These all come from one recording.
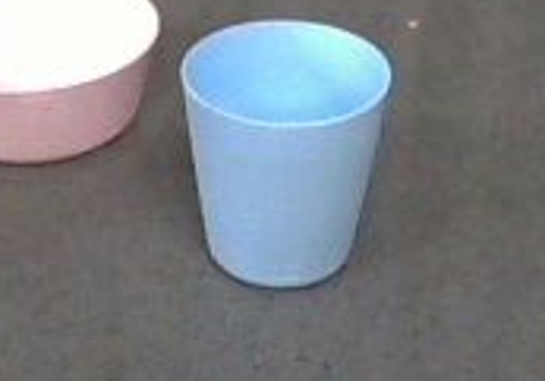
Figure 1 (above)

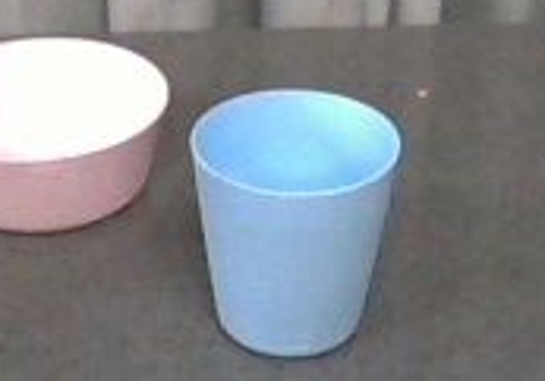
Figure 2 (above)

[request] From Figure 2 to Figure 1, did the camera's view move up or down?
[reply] down
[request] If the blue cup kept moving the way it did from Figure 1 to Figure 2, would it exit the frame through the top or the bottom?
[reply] the bottom
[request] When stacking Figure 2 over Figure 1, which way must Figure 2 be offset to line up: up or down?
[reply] up
